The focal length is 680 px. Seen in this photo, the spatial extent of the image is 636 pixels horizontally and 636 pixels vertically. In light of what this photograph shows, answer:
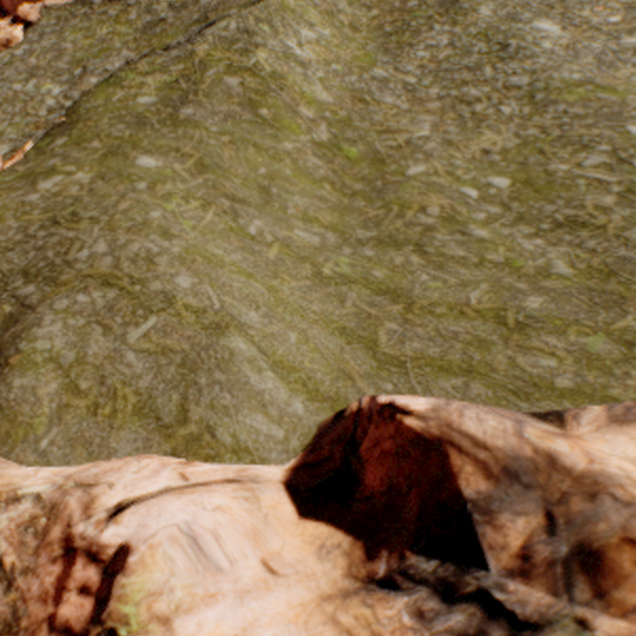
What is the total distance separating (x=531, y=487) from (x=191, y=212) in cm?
1555

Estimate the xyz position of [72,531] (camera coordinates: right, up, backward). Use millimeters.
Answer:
(-4533, -3924, -11909)

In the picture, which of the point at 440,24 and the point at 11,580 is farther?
the point at 440,24

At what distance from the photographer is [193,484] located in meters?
13.2

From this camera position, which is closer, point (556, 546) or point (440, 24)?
point (556, 546)

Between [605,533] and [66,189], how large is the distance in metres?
21.5

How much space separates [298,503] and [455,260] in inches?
520

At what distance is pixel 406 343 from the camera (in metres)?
20.4

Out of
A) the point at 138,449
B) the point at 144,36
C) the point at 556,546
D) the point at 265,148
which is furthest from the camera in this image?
the point at 144,36

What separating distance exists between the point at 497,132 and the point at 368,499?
964 inches

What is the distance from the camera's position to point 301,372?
1796 cm

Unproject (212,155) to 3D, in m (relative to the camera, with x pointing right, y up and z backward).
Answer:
(-4.55, 6.84, -27.97)

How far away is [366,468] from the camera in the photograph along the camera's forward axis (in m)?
13.6

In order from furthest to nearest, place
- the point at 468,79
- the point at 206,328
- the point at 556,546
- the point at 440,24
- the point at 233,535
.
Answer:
the point at 440,24 > the point at 468,79 > the point at 206,328 > the point at 233,535 > the point at 556,546

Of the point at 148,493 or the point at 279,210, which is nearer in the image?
the point at 148,493

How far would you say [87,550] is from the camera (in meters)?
11.4

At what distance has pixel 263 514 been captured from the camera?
42.6 feet

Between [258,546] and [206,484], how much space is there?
1.66 m

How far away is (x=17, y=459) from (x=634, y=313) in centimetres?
1760

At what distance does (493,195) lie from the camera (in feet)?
94.2

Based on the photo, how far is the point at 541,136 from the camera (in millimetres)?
32473

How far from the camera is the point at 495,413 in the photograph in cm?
1375

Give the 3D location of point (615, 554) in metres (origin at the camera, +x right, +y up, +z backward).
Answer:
(4.15, -3.38, -10.47)
